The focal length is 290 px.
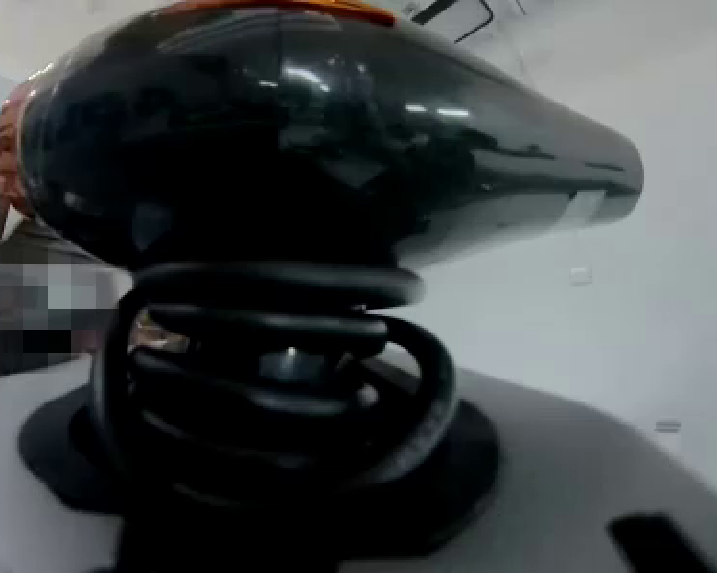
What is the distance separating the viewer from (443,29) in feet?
2.740

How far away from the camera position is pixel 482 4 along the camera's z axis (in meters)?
0.720

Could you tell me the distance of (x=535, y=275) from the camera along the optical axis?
4.027ft

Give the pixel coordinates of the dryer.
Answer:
(300, 150)

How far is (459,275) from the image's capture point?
1.466m
